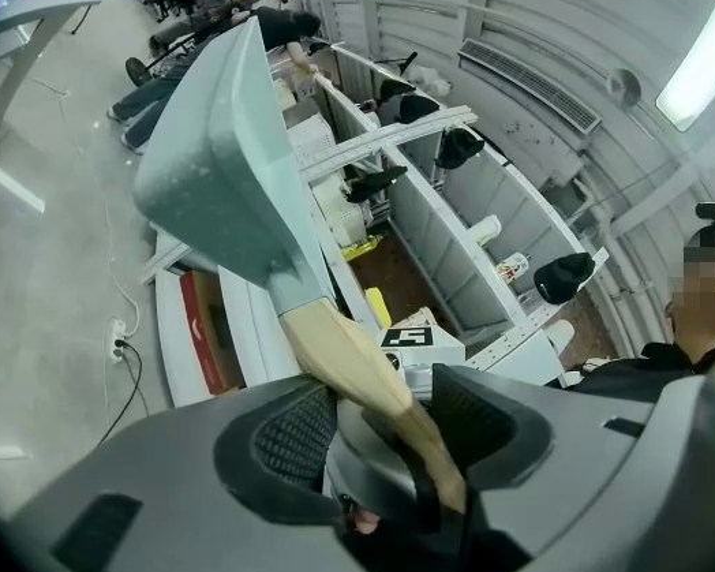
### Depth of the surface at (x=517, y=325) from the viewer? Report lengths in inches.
20.9 inches

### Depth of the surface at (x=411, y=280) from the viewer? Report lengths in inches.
51.7 inches

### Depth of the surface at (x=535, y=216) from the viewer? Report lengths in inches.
26.7 inches

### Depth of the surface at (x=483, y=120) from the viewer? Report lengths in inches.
48.4 inches

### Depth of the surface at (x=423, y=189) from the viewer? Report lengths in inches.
28.5 inches

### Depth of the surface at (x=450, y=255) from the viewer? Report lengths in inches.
31.7 inches

